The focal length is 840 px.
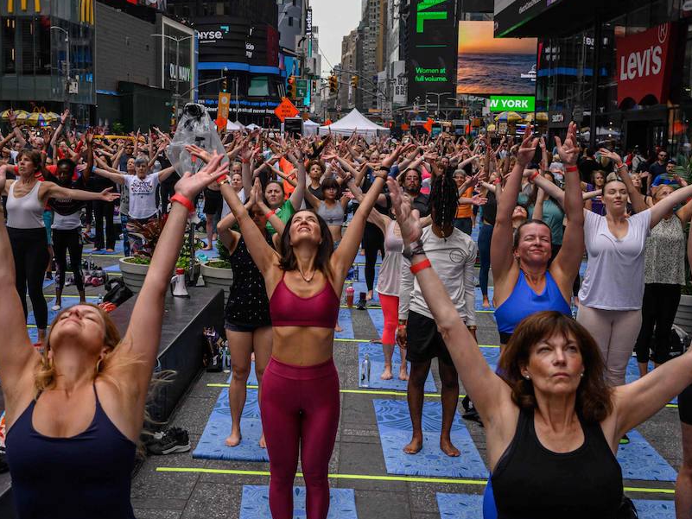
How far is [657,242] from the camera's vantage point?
833cm

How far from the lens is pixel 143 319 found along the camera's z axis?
10.2ft

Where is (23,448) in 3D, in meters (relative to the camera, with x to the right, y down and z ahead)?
(-1.05, 0.61, 2.69)

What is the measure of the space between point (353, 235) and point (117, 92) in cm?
6948

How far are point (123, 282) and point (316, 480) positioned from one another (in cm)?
733

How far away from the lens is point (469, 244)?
7013mm

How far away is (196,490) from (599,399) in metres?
4.00

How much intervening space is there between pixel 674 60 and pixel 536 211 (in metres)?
17.7

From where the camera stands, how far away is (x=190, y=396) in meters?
8.43

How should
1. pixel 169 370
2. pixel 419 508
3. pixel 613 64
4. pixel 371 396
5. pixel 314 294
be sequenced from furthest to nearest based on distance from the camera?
pixel 613 64 → pixel 371 396 → pixel 169 370 → pixel 419 508 → pixel 314 294

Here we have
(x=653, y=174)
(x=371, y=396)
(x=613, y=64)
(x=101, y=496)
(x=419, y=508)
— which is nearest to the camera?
(x=101, y=496)

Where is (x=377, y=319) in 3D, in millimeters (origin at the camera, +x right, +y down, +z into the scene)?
(454, 864, 12286)

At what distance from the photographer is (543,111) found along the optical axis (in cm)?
5118

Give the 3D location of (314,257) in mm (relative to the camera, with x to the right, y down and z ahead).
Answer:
(-189, -11, 5026)

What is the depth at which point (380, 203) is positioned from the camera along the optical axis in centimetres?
1158

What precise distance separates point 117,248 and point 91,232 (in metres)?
0.90

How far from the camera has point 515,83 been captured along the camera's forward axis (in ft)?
226

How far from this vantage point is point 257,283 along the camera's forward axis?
6.57 m

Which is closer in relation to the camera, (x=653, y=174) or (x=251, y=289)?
(x=251, y=289)

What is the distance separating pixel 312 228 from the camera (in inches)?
195

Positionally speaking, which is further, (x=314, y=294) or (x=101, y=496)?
(x=314, y=294)

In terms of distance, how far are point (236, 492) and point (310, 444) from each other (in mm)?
1621

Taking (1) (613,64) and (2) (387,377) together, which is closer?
(2) (387,377)
